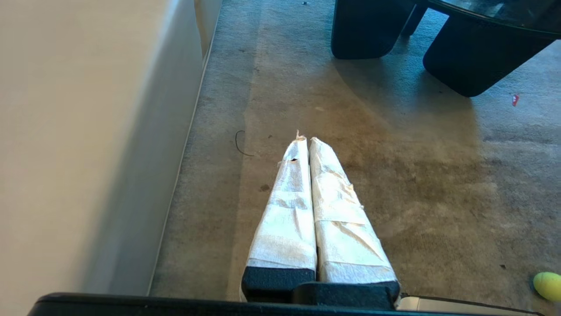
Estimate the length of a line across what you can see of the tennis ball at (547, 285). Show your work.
Real size ~ 6.3 cm
Edge pixels: (547, 272), (547, 299)
Size in the image = 299 - 272 = 27 px
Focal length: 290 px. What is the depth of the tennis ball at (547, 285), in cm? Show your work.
Depth = focal length * real size / size in the image = 290 * 6.3 / 27 = 67.7 cm
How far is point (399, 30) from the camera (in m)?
1.030
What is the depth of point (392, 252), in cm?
75.1
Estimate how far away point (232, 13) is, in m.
1.188
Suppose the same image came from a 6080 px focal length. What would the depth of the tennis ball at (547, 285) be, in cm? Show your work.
Depth = focal length * real size / size in the image = 6080 * 6.3 / 27 = 1418.7 cm
